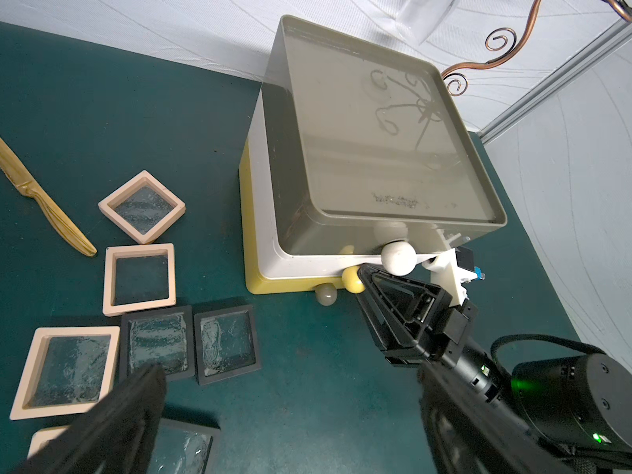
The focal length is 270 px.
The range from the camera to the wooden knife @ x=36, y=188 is 275 mm.
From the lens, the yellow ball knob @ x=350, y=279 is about 277 mm away.
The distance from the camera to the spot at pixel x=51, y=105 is 321 mm.
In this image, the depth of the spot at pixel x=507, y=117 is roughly 755 mm.
